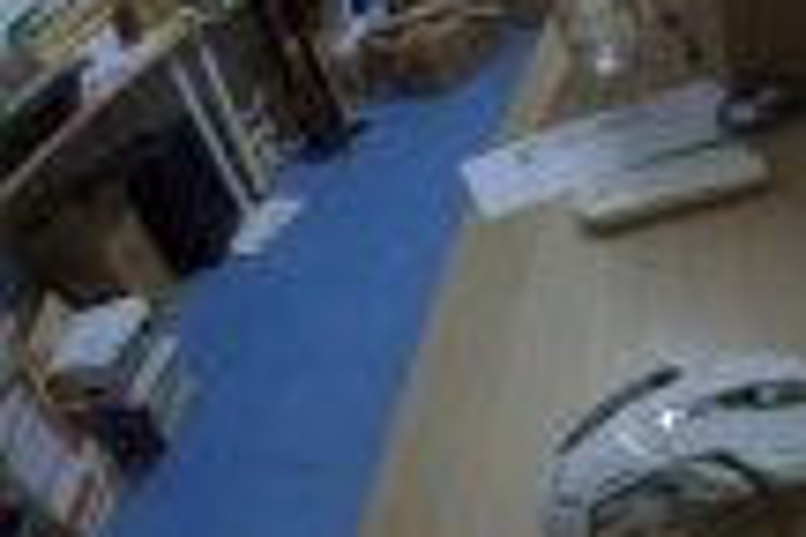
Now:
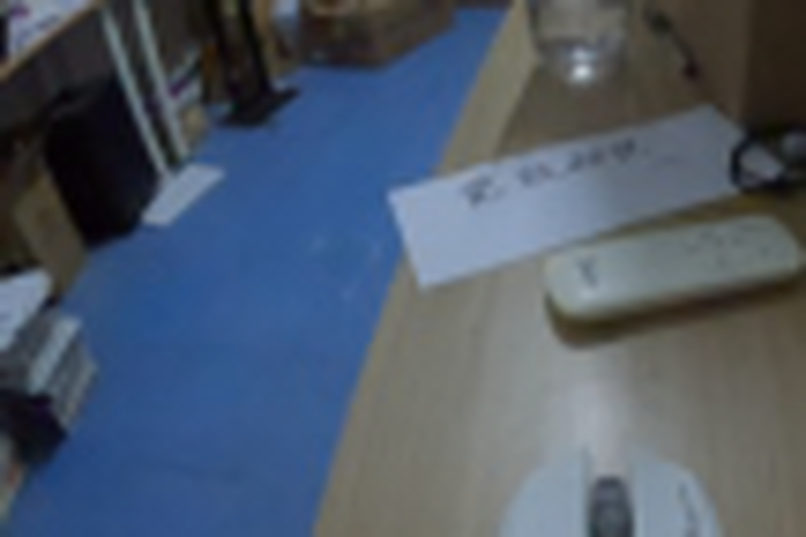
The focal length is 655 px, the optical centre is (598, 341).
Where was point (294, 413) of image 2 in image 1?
[389, 407]
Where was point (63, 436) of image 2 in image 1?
[164, 446]
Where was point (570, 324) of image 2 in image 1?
[592, 227]
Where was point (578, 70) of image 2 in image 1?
[603, 63]
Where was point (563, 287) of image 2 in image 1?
[585, 202]
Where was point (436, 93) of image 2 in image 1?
[500, 113]
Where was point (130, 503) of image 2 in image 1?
[234, 499]
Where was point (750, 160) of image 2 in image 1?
[732, 110]
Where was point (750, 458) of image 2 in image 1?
[719, 297]
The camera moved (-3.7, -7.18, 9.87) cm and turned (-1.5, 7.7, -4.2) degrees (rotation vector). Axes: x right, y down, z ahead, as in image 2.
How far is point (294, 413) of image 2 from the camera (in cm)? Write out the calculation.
Same point in image 1: (389, 407)
Lens distortion: too large to triangulate
Depth by eye ≈ 113.7 cm
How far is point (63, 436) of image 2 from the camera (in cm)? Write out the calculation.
Same point in image 1: (164, 446)
Lens distortion: too large to triangulate
Depth by eye ≈ 108.8 cm
